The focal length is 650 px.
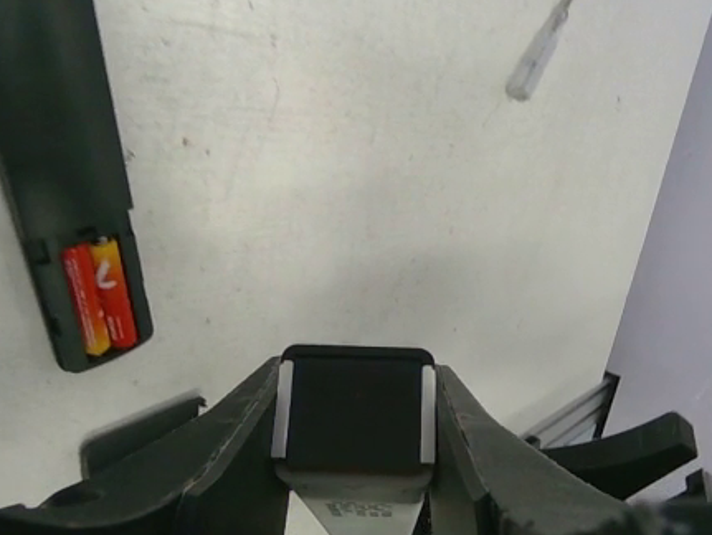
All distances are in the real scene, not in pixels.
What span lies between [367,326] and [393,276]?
3.3 cm

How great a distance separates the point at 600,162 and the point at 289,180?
358 millimetres

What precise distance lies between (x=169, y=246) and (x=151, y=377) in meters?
0.057

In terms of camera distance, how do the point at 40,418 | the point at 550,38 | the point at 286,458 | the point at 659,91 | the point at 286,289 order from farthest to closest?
1. the point at 659,91
2. the point at 550,38
3. the point at 286,289
4. the point at 40,418
5. the point at 286,458

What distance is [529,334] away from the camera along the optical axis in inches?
22.02

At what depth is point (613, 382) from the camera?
31.46 inches

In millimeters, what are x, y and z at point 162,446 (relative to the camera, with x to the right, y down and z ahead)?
(-28, 26, 93)

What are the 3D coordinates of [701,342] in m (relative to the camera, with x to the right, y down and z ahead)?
(0.398, 0.086, 0.726)

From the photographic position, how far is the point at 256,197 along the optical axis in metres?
0.288

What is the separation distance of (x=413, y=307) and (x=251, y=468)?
311 millimetres

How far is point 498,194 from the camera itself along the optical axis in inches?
17.45

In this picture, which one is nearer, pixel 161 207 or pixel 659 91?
pixel 161 207

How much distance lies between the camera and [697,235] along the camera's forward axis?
713 millimetres

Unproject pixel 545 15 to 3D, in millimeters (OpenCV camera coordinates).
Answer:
(122, -161, 418)

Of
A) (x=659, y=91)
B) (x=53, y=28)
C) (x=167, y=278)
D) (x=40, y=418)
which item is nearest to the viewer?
(x=53, y=28)

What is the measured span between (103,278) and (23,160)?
0.161 feet

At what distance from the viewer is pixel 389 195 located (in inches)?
13.98

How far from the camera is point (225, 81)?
258 mm

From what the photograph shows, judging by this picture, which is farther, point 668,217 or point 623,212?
point 668,217

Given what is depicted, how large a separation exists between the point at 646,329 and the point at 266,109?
2.098ft

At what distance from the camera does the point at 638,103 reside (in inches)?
22.86

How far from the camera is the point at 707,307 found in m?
0.717

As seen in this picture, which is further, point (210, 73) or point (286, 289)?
point (286, 289)
